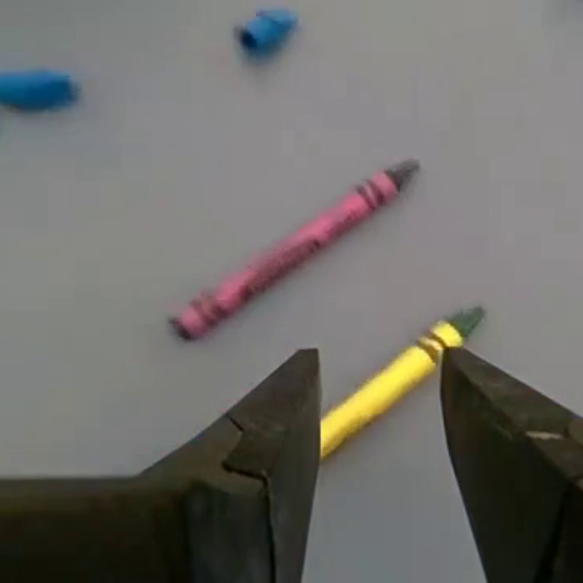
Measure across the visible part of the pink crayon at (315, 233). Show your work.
True span ≈ 9.2 cm
Opposite edges: (177, 333), (415, 162)
Apparent span = √((415 - 177)² + (333 - 162)²) = 293 px
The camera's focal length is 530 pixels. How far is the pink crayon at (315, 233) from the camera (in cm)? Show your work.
Distance from the camera = focal length · true span / apparent span = 530 · 9.2 / 293 = 16.6 cm
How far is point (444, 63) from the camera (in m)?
0.187
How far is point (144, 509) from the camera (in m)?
0.034
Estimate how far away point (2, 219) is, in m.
0.159
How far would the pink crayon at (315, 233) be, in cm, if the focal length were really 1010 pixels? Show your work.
Distance from the camera = focal length · true span / apparent span = 1010 · 9.2 / 293 = 31.7 cm
